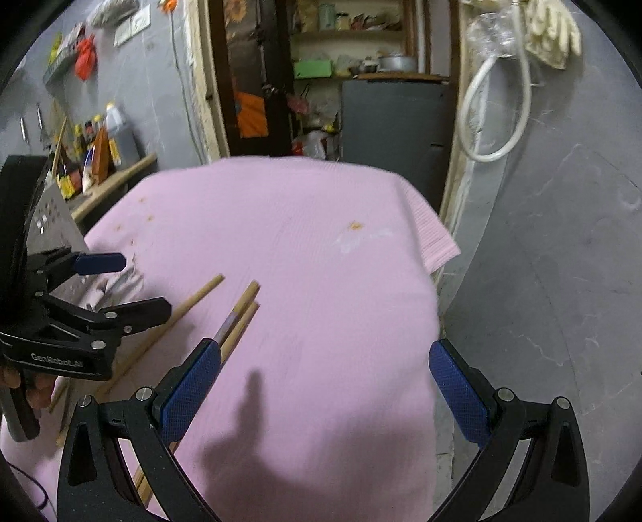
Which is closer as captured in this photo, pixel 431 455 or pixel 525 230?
pixel 431 455

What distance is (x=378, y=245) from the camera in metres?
0.207

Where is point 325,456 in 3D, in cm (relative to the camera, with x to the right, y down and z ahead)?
(0.1, 9.0, 9.5)

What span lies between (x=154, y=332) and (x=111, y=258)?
0.085m

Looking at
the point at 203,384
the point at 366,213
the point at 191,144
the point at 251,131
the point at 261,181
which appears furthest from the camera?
the point at 251,131

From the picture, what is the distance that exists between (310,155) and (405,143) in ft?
2.418

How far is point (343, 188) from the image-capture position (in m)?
0.280

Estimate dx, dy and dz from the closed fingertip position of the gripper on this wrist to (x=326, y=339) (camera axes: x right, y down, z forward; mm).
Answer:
(1, 5, 16)

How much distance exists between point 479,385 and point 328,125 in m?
1.876

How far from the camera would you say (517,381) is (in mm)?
396

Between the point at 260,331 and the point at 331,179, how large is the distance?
214 mm

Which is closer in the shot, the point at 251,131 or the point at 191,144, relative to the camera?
the point at 191,144

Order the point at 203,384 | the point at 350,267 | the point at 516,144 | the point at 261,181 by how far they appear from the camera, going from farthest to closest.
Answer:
the point at 516,144 → the point at 261,181 → the point at 350,267 → the point at 203,384

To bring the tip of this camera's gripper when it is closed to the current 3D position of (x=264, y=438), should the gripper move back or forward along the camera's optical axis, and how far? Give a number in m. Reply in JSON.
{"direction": "back", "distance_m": 0.027}

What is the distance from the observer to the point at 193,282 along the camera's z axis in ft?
0.614

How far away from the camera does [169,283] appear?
18.9 centimetres

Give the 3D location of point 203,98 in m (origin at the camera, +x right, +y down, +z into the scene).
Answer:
(-0.328, -0.476, 0.498)

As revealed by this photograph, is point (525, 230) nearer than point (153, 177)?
No

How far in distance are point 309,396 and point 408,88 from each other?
0.997 m

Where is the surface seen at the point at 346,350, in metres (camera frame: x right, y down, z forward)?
(0.014, 0.046, 0.138)

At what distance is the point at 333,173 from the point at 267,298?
0.204 metres

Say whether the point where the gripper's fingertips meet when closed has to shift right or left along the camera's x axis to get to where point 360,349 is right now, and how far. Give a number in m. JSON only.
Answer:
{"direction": "right", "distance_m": 0.021}

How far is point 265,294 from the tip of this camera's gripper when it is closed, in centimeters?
6.5

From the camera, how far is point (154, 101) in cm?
48.1

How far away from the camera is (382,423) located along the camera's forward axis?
10.4 centimetres

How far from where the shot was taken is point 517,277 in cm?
46.9

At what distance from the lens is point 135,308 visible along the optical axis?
11.2 cm
